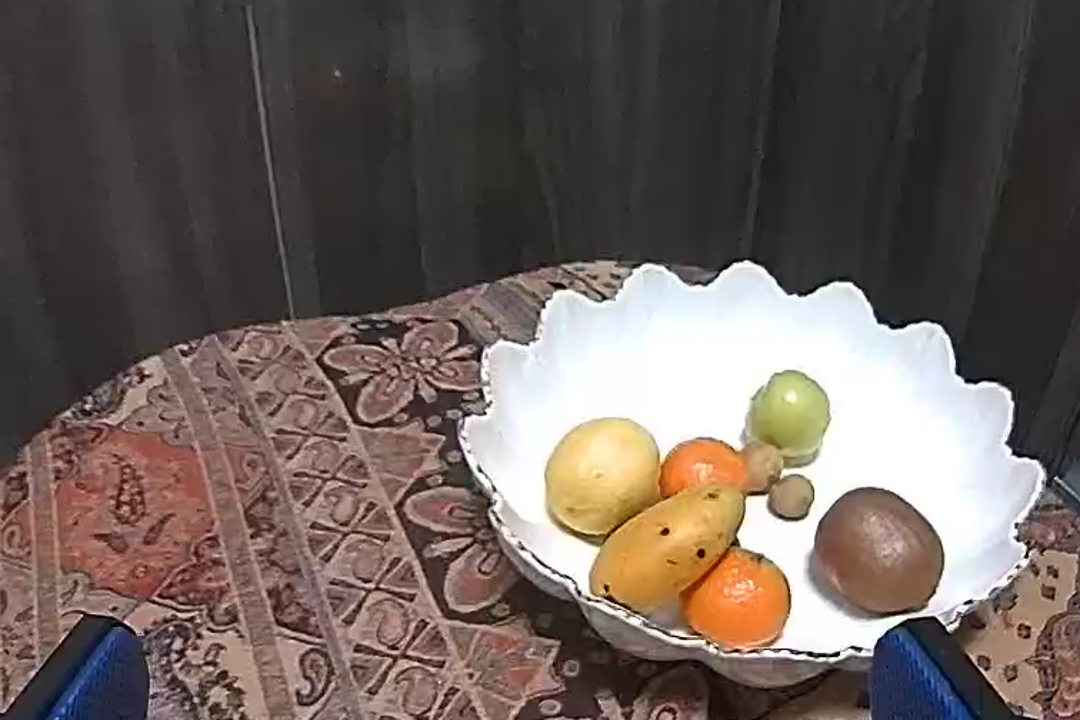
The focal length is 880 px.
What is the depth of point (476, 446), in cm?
40.4
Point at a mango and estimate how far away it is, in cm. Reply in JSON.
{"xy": [665, 542], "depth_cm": 34.5}
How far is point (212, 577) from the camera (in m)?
0.411
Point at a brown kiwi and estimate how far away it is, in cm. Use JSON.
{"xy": [877, 550], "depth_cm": 36.0}
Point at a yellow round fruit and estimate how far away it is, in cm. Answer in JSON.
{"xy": [603, 476], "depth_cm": 40.0}
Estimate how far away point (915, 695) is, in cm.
9.6
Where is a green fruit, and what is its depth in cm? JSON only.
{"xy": [789, 415], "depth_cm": 44.8}
